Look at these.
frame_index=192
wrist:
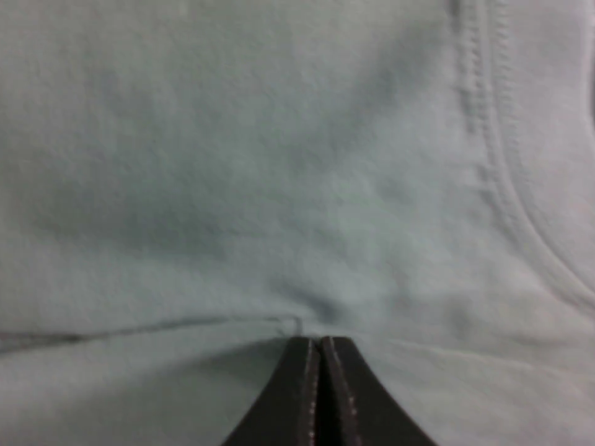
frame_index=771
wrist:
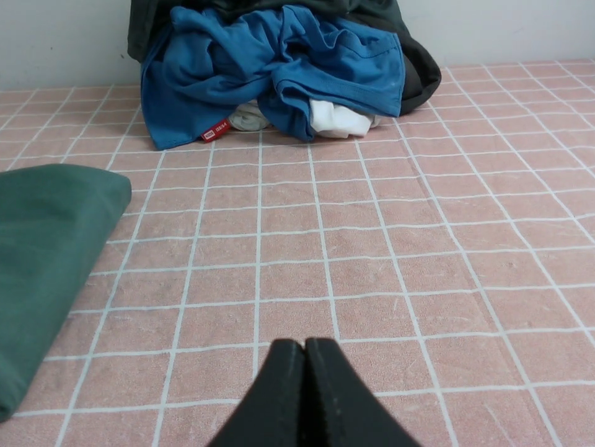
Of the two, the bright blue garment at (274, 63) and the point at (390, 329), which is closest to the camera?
point at (390, 329)
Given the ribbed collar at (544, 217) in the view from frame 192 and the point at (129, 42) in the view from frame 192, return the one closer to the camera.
point at (129, 42) in the view from frame 192
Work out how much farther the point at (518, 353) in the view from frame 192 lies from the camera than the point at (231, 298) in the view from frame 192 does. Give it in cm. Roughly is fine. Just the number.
2
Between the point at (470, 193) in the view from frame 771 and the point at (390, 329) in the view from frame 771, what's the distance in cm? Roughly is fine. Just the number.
19
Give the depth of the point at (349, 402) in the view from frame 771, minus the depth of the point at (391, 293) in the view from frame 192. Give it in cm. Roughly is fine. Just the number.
-5
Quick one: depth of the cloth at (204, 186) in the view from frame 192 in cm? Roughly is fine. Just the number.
12
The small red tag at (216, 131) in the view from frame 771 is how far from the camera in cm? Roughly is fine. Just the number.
58
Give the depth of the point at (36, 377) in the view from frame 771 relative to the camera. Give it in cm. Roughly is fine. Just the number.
32
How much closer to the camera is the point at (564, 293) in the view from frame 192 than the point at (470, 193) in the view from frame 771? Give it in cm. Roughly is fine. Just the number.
34
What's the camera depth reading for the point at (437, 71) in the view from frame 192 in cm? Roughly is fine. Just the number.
12
